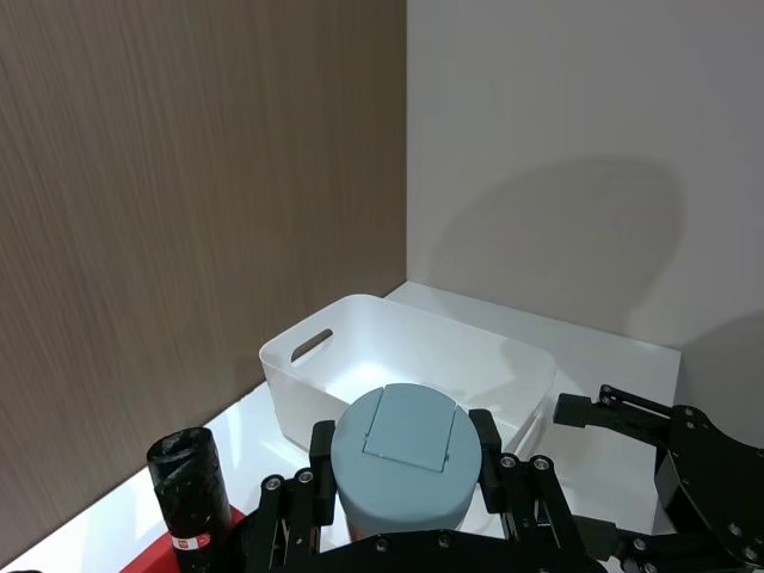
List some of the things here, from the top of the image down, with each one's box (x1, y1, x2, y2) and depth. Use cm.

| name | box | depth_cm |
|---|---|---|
| white plastic bin | [260, 295, 556, 455] | 67.6 |
| black cylinder | [147, 427, 232, 573] | 33.1 |

